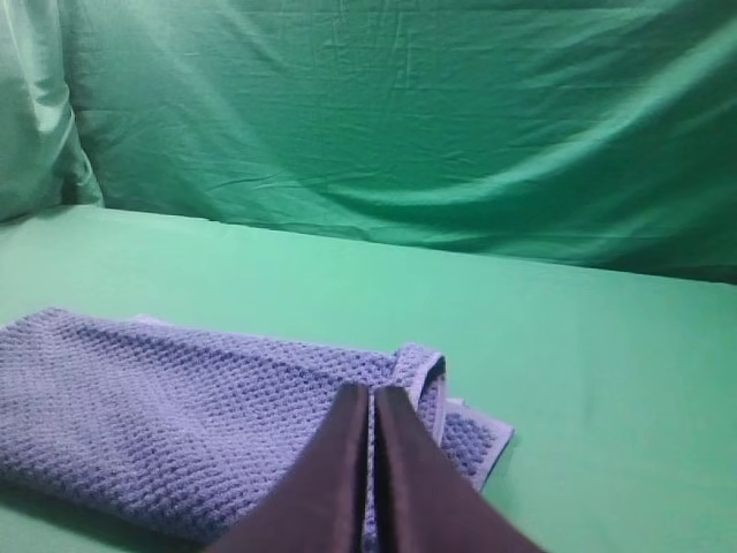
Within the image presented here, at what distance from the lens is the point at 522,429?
0.42 metres

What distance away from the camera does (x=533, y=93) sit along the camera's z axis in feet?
2.25

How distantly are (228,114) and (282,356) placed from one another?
0.54m

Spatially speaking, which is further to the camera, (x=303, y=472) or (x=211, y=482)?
(x=211, y=482)

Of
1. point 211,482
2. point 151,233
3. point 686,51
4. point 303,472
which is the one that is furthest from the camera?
point 151,233

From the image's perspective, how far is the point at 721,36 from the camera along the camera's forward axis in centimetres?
59.1

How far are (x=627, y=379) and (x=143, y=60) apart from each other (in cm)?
81.8

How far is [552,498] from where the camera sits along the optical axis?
357 mm

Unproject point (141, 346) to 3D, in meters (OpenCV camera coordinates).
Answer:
(-0.193, 0.072, 0.484)

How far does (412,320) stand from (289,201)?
376 millimetres

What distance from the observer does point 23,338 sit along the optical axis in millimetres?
498

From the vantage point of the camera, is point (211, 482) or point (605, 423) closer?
point (211, 482)

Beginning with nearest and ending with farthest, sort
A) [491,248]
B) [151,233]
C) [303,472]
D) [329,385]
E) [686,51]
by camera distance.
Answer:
[303,472]
[329,385]
[686,51]
[491,248]
[151,233]

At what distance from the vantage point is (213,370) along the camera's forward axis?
447mm

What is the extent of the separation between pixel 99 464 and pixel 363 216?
0.54m

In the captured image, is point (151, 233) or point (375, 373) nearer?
point (375, 373)

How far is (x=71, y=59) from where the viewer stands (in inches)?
37.15

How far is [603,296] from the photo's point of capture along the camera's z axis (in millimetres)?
618

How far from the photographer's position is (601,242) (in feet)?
2.33

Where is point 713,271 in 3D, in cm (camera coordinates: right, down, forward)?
(40.5, 1.1, 67.3)

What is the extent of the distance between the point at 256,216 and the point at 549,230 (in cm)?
45.0

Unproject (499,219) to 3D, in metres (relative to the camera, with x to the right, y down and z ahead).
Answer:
(0.174, -0.056, 0.754)

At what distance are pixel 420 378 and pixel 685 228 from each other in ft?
1.50
